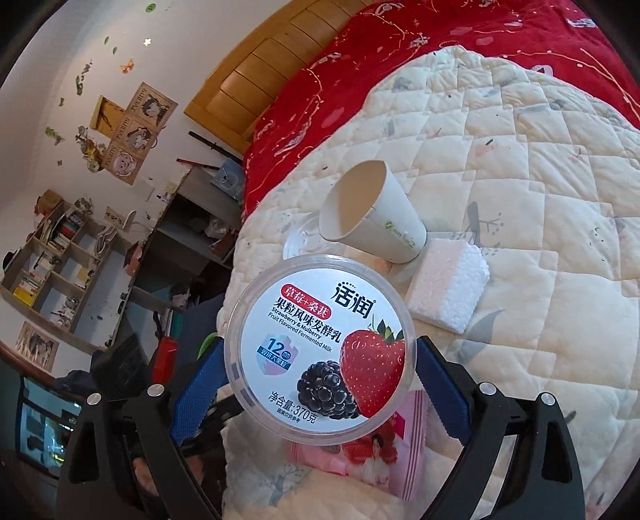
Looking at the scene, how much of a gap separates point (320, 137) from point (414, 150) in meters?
0.36

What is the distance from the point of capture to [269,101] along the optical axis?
1.37 m

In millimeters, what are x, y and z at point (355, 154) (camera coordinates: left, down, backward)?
(-62, -202, -385)

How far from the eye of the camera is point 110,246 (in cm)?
174.9

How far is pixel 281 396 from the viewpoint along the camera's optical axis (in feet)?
0.32

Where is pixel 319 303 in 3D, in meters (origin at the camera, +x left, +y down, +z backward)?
(0.000, 0.014, -0.109)

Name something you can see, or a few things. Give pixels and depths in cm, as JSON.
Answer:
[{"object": "round yogurt tub", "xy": [320, 339], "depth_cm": 10.5}]

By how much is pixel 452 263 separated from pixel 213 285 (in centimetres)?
239.9

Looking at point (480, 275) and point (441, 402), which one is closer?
point (441, 402)

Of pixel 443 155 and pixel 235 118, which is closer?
pixel 443 155

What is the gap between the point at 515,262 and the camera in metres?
0.14

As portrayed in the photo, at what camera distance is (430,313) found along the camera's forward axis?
0.16m

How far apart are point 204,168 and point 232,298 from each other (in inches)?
68.39

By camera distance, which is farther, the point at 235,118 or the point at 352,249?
the point at 235,118

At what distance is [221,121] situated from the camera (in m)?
1.41

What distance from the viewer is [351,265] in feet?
0.37

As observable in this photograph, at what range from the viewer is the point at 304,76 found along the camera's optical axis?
1072 millimetres

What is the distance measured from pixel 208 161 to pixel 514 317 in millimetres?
2089
